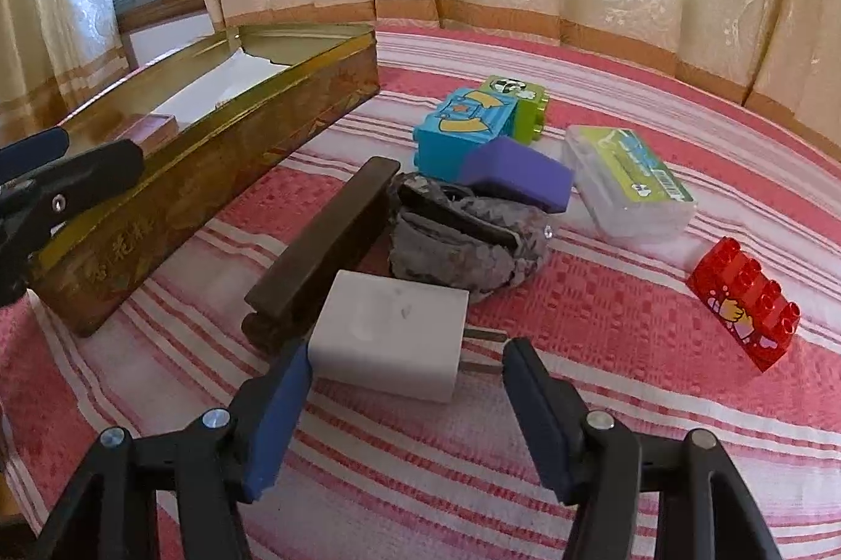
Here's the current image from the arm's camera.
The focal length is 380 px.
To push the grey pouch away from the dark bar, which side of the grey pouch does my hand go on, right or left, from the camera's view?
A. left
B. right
A
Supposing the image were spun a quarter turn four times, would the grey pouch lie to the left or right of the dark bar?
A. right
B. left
A
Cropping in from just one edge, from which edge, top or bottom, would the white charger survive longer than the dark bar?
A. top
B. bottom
A
